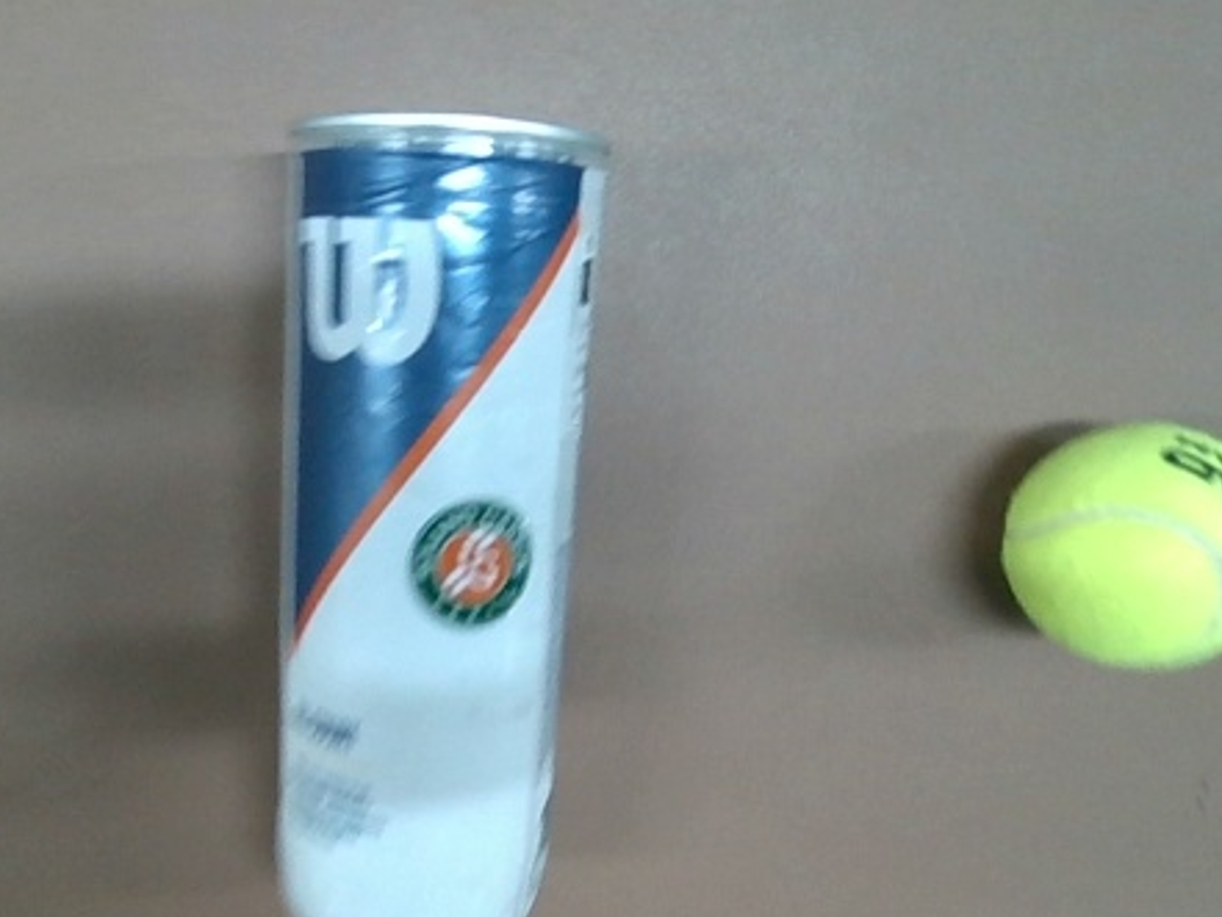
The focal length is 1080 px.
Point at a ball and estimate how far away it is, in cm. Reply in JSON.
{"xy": [1148, 547], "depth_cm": 27.2}
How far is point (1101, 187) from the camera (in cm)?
29.9
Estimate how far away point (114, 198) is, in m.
0.287
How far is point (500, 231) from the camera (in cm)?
22.7
